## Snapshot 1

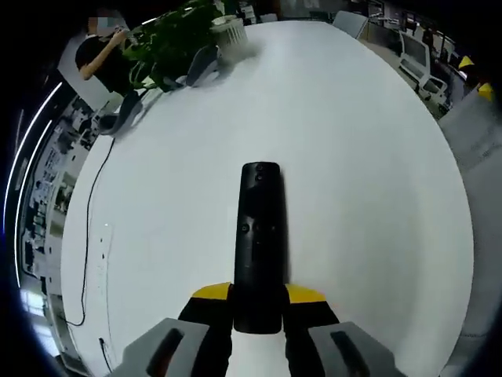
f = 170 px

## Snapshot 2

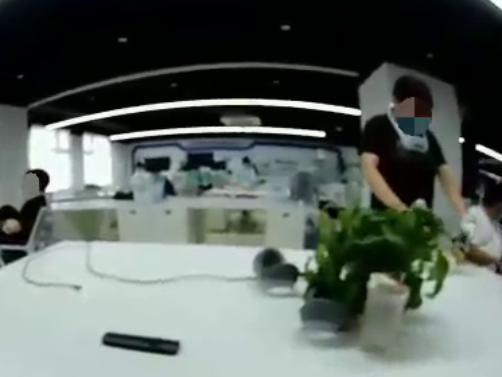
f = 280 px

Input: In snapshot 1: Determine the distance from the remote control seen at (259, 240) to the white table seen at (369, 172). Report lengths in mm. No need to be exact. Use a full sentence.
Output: The real-world distance between the remote control seen at (259, 240) and the white table seen at (369, 172) is approximately 131 mm.
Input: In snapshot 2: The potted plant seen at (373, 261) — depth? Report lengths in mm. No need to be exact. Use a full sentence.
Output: The distance from the camera to the potted plant seen at (373, 261) is 512 mm.
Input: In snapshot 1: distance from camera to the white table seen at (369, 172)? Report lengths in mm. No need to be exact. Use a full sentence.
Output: Relative to the camera, the white table seen at (369, 172) sits at a depth of 144 mm.
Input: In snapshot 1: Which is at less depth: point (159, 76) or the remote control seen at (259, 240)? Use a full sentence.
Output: Depth-wise, of point (159, 76) and the remote control seen at (259, 240), the nearer is the remote control seen at (259, 240).
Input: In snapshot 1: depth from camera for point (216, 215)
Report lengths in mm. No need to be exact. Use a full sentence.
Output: Point (216, 215) sits 164 mm from the camera.
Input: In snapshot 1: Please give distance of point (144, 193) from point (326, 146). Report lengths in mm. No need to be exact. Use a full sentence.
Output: distance from point (144, 193) to point (326, 146) is roughly 251 mm
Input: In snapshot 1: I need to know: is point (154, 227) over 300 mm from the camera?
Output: Nope.
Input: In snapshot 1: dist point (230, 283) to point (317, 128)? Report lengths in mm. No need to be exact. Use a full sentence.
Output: The distance from point (230, 283) to point (317, 128) is 185 mm.
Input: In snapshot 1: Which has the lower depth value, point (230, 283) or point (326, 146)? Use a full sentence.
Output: Looking at point (230, 283) and point (326, 146), the camera sits closer to point (230, 283).
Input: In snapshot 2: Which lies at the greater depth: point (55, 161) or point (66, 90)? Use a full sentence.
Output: Given point (55, 161) and point (66, 90), the farther one from the lens is point (55, 161).
